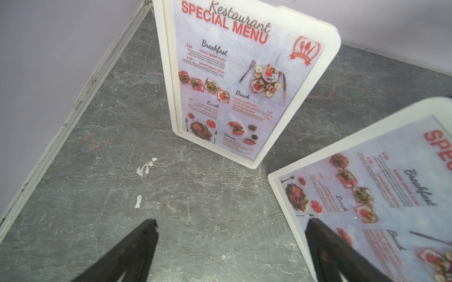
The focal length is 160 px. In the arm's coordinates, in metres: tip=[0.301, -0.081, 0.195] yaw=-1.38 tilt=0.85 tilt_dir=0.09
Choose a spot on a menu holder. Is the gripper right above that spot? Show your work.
Menu holder: pixel (248, 54)
Going straight down, the gripper lands at: (216, 213)
Gap right in the image ≈ 0.020 m
Gap up in the image ≈ 0.138 m
Image right, in the arm's axes = (cos(yaw), sin(yaw)) = (cos(-1.38), sin(-1.38)) = (0.190, -0.982)
Image up, in the arm's axes = (-sin(yaw), cos(yaw)) = (0.982, 0.190)
Move = gap right * image right + gap up * image up = 0.020 * (0.190, -0.982) + 0.138 * (0.982, 0.190) = (0.139, 0.007) m
Target = tip + move = (0.301, -0.081) + (0.139, 0.007) = (0.440, -0.074) m
Length of the move = sqrt(0.139^2 + 0.007^2) = 0.139 m
Lined up (within 0.02 m)? 0.139 >= 0.02, so no
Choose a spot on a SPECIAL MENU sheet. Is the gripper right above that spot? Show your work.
SPECIAL MENU sheet: pixel (377, 190)
Going straight down, the gripper lands at: (216, 213)
Gap right in the image ≈ 0.144 m
Gap up in the image ≈ 0.024 m
Image right, in the arm's axes = (cos(yaw), sin(yaw)) = (cos(-1.38), sin(-1.38)) = (0.190, -0.982)
Image up, in the arm's axes = (-sin(yaw), cos(yaw)) = (0.982, 0.190)
Move = gap right * image right + gap up * image up = 0.144 * (0.190, -0.982) + 0.024 * (0.982, 0.190) = (0.051, -0.137) m
Target = tip + move = (0.301, -0.081) + (0.051, -0.137) = (0.352, -0.218) m
Length of the move = sqrt(0.051^2 + (-0.137)^2) = 0.146 m
Lined up (within 0.02 m)? 0.146 >= 0.02, so no
